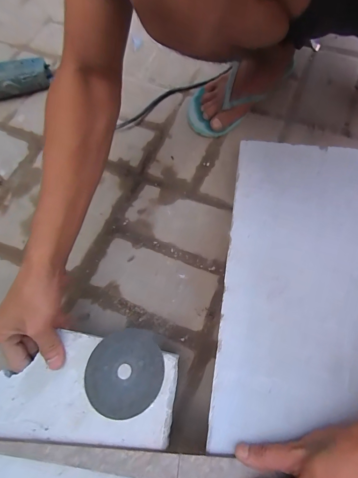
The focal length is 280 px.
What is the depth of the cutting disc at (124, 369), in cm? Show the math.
Edges: (125, 328), (125, 420)
Actual size ~ 10.2 cm
Size in pixels = 420 - 328 = 92 px
Distance from the camera = focal length * actual size / size in pixels = 280 * 10.2 / 92 = 31.0 cm
